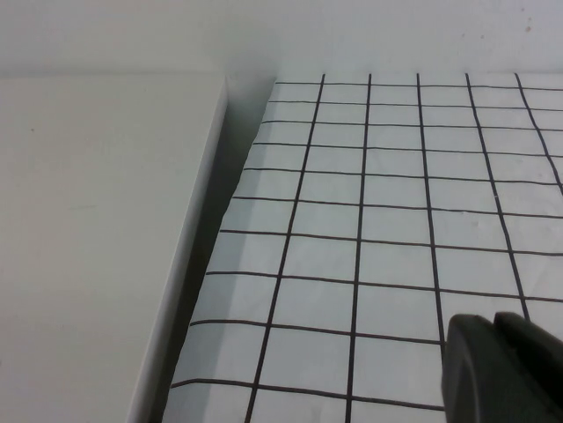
Along the camera's viewing axis, pixel (131,285) is 32 centimeters out.
The range offset of pixel (128,13) beyond pixel (40,310) is 19 centimeters.
Along the camera's viewing axis, pixel (322,286) is 32 centimeters out.
Measured point to point, pixel (367,139) and pixel (322,286) are 17 centimeters apart.
In this image, the depth of pixel (367,139) is roughly 44 centimeters.
Pixel (278,375) appears at a camera distance of 27 centimeters.
Measured from the camera, pixel (160,265) is 33 centimeters away.
A straight line from pixel (40,310) to pixel (278,375) would be 14 centimeters long.
